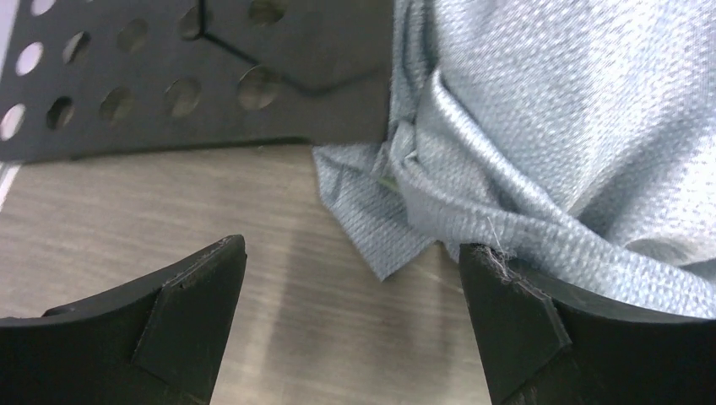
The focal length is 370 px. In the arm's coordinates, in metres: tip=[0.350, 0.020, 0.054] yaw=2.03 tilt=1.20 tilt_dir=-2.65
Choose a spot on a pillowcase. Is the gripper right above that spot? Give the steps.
Pillowcase: at (540, 126)
Going straight down, the gripper lands at: (358, 264)
Error right in the image ≈ 0.062 m
Error up in the image ≈ 0.027 m
Image right, in the arm's axes = (cos(yaw), sin(yaw)) = (cos(2.03), sin(2.03)) = (-0.443, 0.896)
Image up, in the arm's axes = (-sin(yaw), cos(yaw)) = (-0.896, -0.443)
Move = error right × image right + error up × image up = 0.062 × (-0.443, 0.896) + 0.027 × (-0.896, -0.443) = (-0.052, 0.044) m
New position = tip + move = (0.350, 0.020) + (-0.052, 0.044) = (0.298, 0.064) m
Distance to move = √((-0.052)² + 0.044²) = 0.068 m
Lined up (within 0.02 m)? 0.068 ≥ 0.02, so no
